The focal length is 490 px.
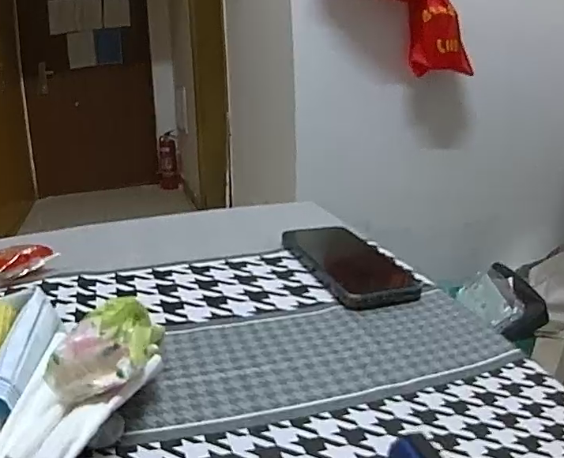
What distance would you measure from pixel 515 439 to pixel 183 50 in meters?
3.160

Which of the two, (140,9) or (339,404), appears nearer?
(339,404)

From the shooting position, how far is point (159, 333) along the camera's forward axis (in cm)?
28.7

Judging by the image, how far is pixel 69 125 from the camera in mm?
3557

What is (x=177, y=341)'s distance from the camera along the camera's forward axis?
1.088 feet

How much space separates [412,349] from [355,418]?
89mm

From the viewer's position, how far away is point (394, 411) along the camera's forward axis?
10.47 inches

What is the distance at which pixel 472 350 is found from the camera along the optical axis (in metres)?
0.329

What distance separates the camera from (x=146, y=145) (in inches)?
150.28

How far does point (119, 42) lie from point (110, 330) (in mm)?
3782

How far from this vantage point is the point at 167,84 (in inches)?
146.88

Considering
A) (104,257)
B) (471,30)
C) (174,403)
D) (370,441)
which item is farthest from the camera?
(471,30)

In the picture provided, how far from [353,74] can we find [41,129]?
2.976 m

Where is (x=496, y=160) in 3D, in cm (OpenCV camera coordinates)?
(81.1, -27.2, 168.5)

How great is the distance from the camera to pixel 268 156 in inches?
66.89

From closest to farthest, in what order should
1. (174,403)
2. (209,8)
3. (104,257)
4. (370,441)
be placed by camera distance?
(370,441)
(174,403)
(104,257)
(209,8)

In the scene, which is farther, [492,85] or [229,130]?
[229,130]

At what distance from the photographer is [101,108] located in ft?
11.842

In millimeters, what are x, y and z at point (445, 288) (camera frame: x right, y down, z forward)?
(627, 207, 1766)

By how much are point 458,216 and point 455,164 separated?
7.60 inches

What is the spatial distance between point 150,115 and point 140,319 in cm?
375.2

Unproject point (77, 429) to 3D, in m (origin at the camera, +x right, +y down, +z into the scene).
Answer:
(-0.091, 0.090, 0.191)
